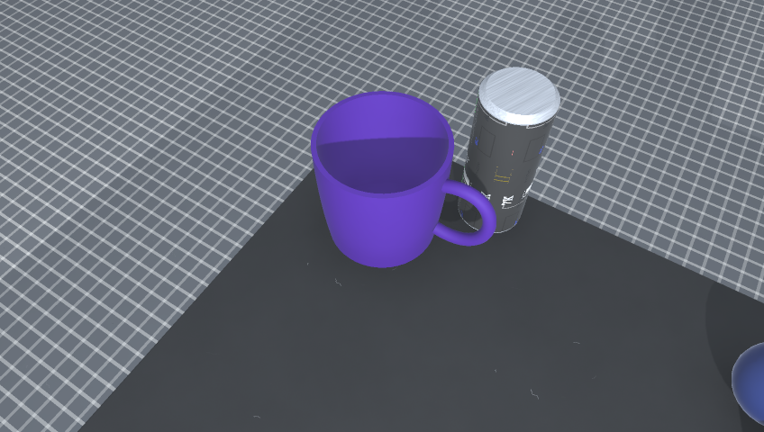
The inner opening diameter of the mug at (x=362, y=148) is 0.091 m.
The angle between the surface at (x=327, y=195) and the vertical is 2°.
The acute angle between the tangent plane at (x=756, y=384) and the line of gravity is 26°.
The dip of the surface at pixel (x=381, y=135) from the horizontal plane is 88°.
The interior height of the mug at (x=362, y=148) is 0.096 m.
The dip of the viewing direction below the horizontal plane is 55°.
